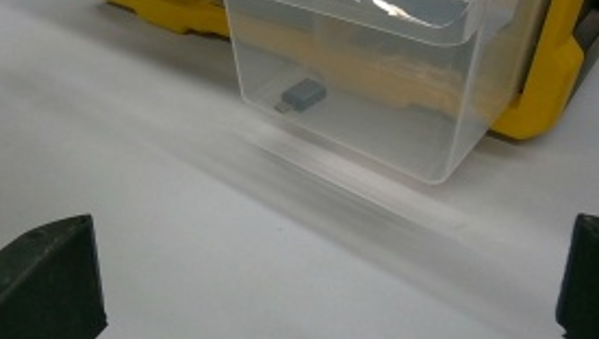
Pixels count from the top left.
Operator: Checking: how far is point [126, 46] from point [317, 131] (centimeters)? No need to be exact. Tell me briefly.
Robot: The direct distance between point [126, 46] and point [317, 131] works out to 21 centimeters.
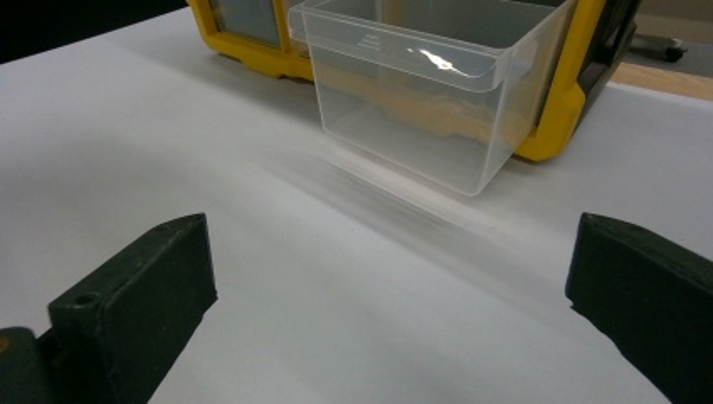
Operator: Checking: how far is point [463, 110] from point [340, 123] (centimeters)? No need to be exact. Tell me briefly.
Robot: The direct distance between point [463, 110] and point [340, 123] works out to 9 centimeters.
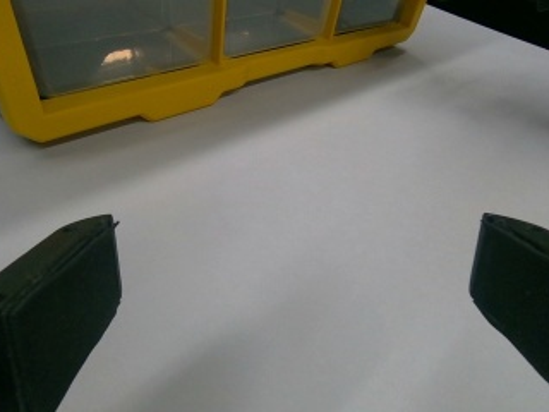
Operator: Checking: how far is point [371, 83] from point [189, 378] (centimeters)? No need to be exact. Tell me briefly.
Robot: The direct distance between point [371, 83] and point [189, 378] works out to 29 centimeters.
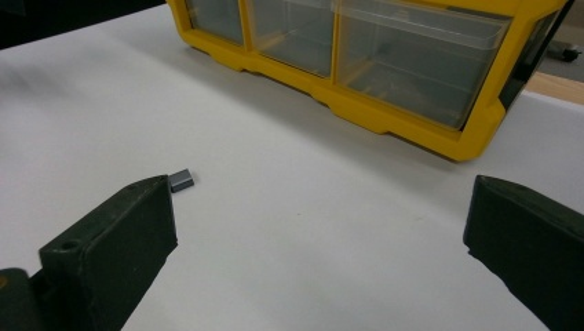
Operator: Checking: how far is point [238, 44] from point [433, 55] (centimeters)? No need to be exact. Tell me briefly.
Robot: The direct distance between point [238, 44] and point [433, 55] works out to 23 centimeters.
